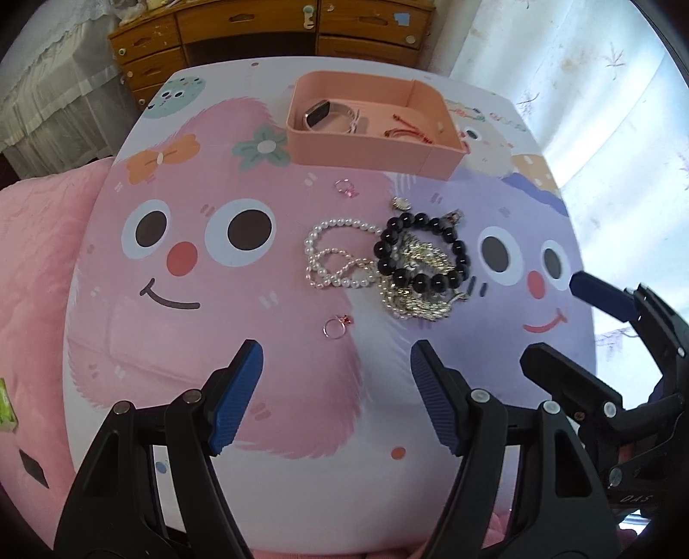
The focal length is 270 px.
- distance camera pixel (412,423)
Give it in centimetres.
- Depth: 18.8 centimeters.
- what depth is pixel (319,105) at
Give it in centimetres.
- About 25.8 centimeters.
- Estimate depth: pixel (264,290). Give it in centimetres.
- 21.4 centimeters from the camera.
